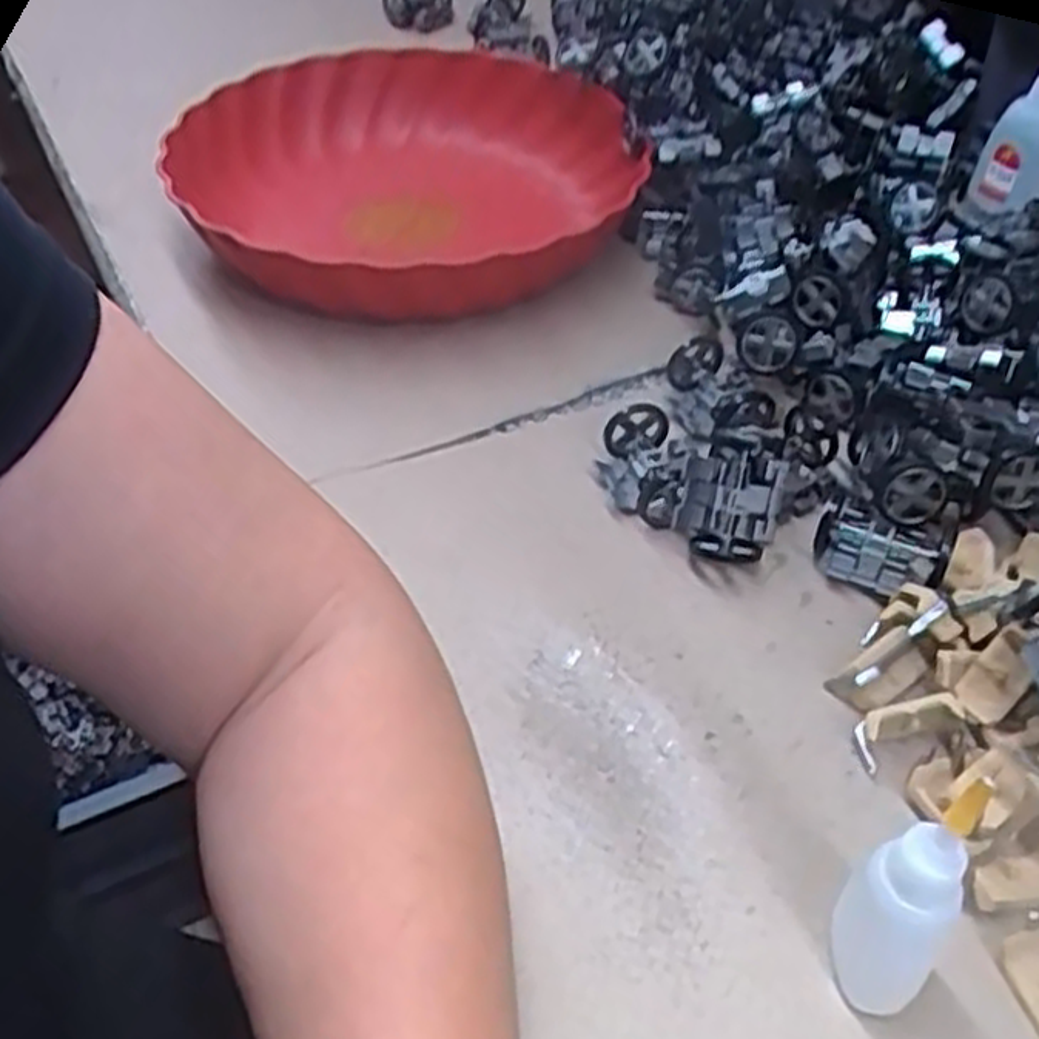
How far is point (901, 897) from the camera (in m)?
0.271
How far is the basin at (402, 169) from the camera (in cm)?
64.8
